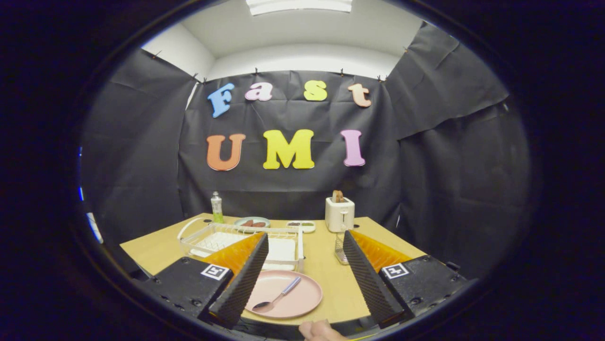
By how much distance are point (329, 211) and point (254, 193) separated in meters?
0.537

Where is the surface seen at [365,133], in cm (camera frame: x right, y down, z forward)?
(43.6, -35.1, 104.4)

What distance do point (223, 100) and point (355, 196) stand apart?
1367mm

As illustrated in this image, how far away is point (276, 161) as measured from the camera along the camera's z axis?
39.80 inches

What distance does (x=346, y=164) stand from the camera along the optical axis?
1036 mm

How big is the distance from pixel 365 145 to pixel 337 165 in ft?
0.933

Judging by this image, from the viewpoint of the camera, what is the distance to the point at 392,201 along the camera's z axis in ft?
3.380

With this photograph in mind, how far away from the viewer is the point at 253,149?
0.998 m

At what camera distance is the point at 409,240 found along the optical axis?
0.829 m

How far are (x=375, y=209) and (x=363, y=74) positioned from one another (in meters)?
1.436

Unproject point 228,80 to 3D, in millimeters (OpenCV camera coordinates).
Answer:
(-714, -977, 974)

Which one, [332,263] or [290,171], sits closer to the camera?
[332,263]

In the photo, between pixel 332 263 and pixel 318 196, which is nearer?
pixel 332 263

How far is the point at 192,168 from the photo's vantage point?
2.952 feet

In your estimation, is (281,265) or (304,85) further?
(304,85)

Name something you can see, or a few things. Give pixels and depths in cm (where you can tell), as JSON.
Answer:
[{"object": "white toaster", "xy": [339, 214], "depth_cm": 67.3}, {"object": "small white tray", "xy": [301, 226]}, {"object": "white wire dish rack", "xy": [227, 239]}, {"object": "wooden table", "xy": [326, 265], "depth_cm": 39.4}, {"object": "green bottle", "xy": [217, 208], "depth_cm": 70.0}, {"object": "pink plate", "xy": [290, 296]}]

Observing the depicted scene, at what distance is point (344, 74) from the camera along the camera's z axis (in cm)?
107.9

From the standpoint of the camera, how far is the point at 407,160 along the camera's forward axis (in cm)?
95.7
